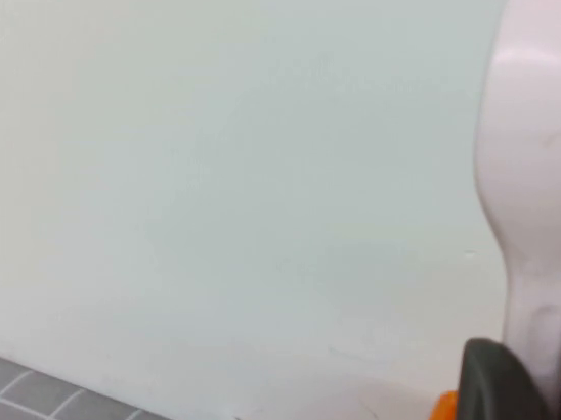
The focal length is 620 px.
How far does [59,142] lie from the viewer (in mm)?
364

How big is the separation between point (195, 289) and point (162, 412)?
0.110 meters

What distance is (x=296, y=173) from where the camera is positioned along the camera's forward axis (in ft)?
0.990

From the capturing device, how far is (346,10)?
0.261 metres

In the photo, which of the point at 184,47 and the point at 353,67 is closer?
the point at 353,67

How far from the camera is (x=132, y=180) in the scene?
350mm

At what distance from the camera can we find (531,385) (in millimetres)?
97

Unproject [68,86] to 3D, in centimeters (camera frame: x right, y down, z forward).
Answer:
(-11.6, -6.7, 34.4)

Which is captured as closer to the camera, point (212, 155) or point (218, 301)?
point (212, 155)

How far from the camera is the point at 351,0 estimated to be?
0.848 feet

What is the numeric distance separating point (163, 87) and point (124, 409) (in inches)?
8.97

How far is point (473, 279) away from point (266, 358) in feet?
0.439

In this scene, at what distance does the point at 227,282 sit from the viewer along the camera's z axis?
349 millimetres

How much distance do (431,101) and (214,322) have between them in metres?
0.184

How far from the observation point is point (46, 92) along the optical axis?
35.3 centimetres

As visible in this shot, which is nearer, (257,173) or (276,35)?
(276,35)

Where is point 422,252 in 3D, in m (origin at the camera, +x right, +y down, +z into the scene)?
(0.066, 0.020, 0.289)

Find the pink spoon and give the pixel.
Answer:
[549, 175]
